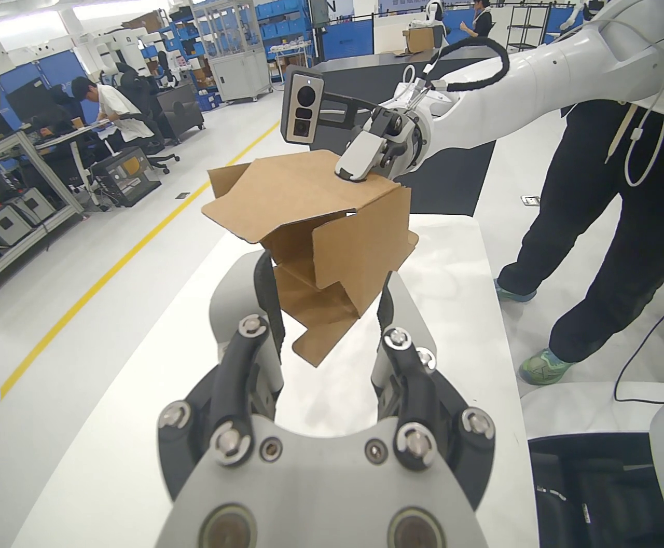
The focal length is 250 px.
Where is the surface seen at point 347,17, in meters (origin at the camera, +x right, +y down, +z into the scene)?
(0.470, -5.150, 4.601)

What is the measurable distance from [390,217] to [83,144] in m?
3.41

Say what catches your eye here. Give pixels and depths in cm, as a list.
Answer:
- carton [332,233]: 14.3 cm

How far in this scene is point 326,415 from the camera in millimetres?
324

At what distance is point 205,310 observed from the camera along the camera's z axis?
1.552 ft

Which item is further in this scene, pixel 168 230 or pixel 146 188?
pixel 146 188

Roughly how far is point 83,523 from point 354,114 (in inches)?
23.71

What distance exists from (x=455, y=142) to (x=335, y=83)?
794 mm

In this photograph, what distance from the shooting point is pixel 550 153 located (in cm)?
201.8

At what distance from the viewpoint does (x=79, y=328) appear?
4.516 feet

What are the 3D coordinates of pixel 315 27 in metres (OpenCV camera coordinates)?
(-0.160, -4.998, 4.670)

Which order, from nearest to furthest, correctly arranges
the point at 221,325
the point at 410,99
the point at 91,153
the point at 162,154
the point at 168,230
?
1. the point at 221,325
2. the point at 410,99
3. the point at 168,230
4. the point at 91,153
5. the point at 162,154

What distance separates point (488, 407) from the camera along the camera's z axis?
0.964 feet

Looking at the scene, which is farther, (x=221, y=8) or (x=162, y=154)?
(x=221, y=8)

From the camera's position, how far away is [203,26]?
13.741ft

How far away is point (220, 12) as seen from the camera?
4.06 m

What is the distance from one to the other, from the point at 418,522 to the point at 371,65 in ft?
3.64

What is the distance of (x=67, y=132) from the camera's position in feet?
6.77
